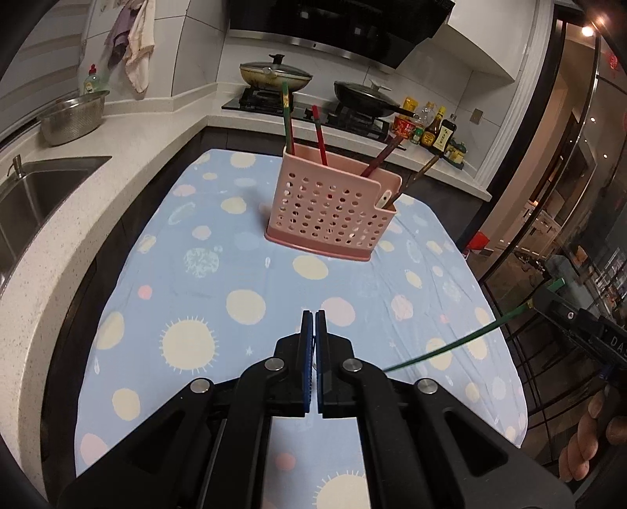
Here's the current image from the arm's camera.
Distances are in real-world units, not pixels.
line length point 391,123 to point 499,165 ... 26.1 inches
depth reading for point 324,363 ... 3.1 inches
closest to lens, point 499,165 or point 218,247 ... Point 218,247
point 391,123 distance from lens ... 47.7 inches
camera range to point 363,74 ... 40.7 inches
